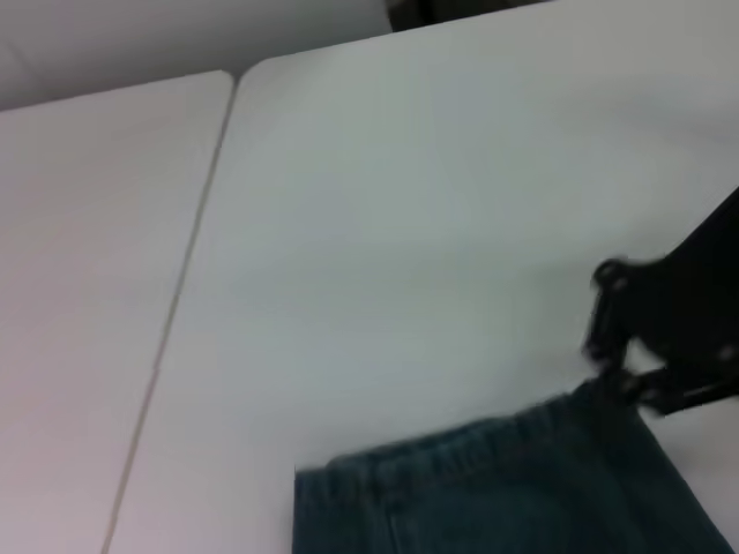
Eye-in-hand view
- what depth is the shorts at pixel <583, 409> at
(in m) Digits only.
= 0.390
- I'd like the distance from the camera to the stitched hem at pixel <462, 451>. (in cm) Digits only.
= 40.2
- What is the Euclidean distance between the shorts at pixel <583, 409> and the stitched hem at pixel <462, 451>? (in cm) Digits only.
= 7.1
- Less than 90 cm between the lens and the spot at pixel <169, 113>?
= yes
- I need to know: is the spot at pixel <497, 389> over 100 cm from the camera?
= no
